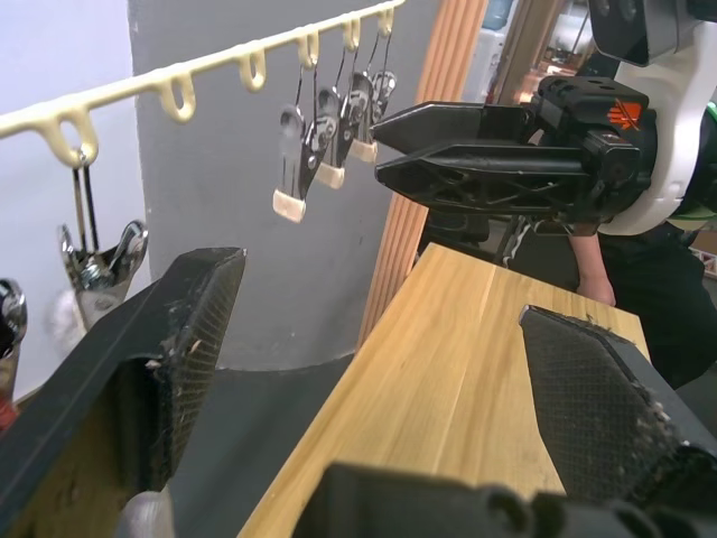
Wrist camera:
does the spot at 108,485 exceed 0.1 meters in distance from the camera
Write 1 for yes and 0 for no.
0
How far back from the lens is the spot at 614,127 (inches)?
roughly 5.8 inches
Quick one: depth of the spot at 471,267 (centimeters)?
roughly 54.1 centimeters
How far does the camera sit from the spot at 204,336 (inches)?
roughly 2.9 inches
